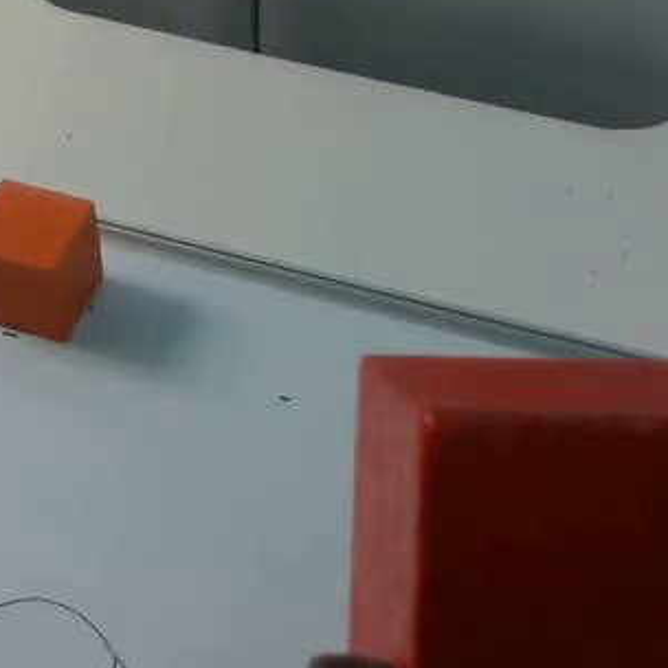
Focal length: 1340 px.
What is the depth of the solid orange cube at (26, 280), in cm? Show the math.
Physical span ≈ 6.9 cm
Edge pixels: (13, 329), (50, 191)
Span in pixels = √((50 − 13)² + (329 − 191)²) = 143 px
Distance = focal length × physical span / span in pixels = 1340 × 6.9 / 143 = 64.7 cm
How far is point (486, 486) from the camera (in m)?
0.10
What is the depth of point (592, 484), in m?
0.10
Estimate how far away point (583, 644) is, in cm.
10.0
